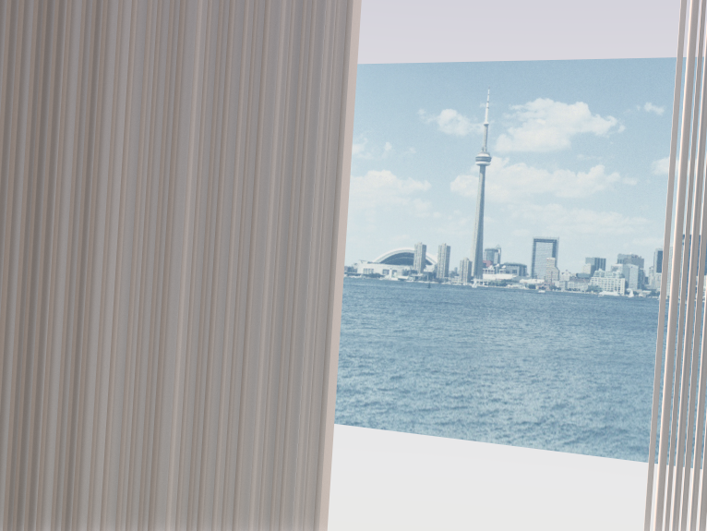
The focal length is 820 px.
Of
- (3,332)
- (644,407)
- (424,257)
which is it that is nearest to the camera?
(3,332)

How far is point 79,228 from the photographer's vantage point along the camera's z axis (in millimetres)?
2035

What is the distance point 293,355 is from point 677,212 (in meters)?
1.17

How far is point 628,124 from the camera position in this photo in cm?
2981

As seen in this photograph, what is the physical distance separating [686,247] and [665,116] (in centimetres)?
2946

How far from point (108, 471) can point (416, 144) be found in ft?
102

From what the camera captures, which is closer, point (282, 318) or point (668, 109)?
point (282, 318)

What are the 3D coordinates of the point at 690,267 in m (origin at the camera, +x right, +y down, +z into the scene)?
(0.98, 0.01, 2.34)

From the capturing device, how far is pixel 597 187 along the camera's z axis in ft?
98.8

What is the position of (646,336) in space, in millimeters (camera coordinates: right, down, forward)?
(10665, 2583, 29277)

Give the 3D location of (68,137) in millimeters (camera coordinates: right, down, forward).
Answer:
(-693, -312, 2041)

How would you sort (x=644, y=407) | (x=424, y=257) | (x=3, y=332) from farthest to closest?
(x=424, y=257), (x=644, y=407), (x=3, y=332)

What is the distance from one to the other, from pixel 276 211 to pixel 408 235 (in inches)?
1204

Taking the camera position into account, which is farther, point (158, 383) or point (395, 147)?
point (395, 147)

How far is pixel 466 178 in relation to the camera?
31.9m

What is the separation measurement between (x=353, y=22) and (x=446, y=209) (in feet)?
99.1

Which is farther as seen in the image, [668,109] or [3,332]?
[668,109]

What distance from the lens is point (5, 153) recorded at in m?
2.01

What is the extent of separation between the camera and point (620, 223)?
29.8m

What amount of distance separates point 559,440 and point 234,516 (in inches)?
1174

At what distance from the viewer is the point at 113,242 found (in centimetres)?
206

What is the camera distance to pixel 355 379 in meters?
33.1

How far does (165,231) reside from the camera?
6.85 ft
